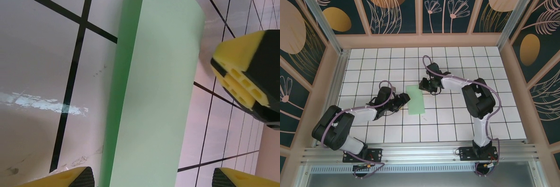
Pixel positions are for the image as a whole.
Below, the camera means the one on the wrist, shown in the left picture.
Give me the side offset to the paper @ 151,111, measured from the fingertips. Tell me briefly.

0.001 m left or so.

Along the line the hand is pointing, how far ahead of the fingertips does the paper @ 151,111 lie? Tell me briefly.

0.065 m more.

